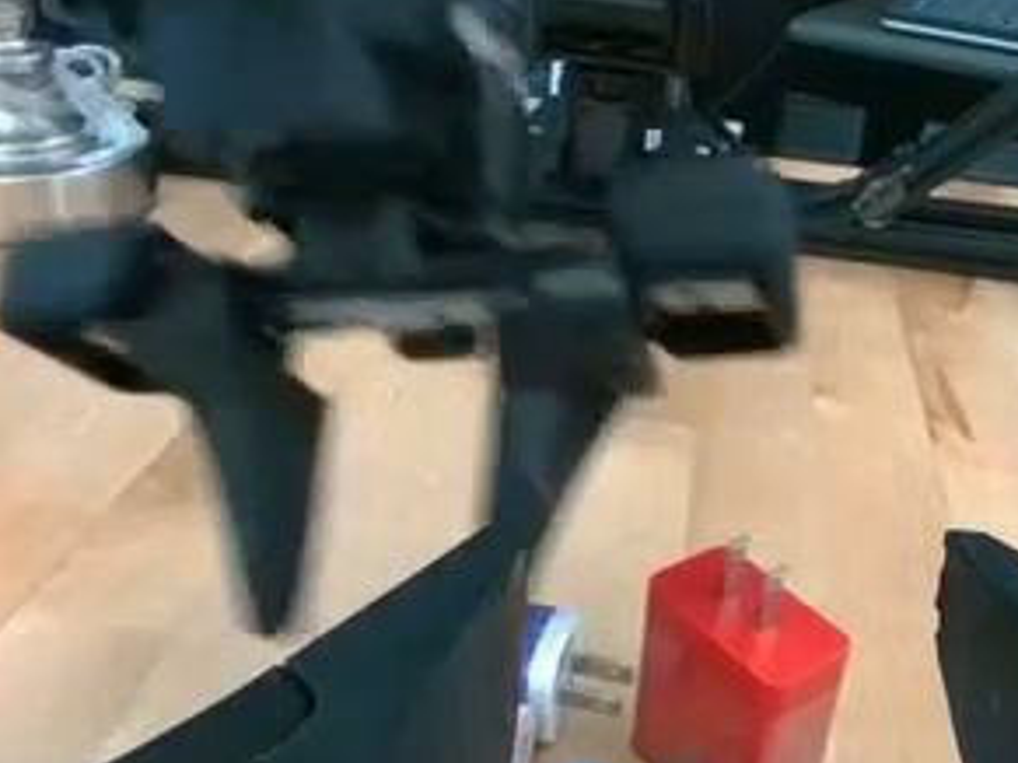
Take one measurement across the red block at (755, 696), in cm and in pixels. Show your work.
Actual size ≈ 4.8 cm
Edges: (640, 669), (831, 714)
Size in pixels = √((831 − 640)² + (714 − 669)²) = 196 px
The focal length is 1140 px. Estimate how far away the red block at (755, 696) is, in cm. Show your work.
Distance from the camera = focal length × actual size ÷ size in pixels = 1140 × 4.8 ÷ 196 = 27.9 cm
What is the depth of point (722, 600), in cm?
27.2
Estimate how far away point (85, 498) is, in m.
0.381
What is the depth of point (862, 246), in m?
0.641
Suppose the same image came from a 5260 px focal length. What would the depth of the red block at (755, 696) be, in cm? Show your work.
Distance from the camera = focal length × actual size ÷ size in pixels = 5260 × 4.8 ÷ 196 = 128.8 cm
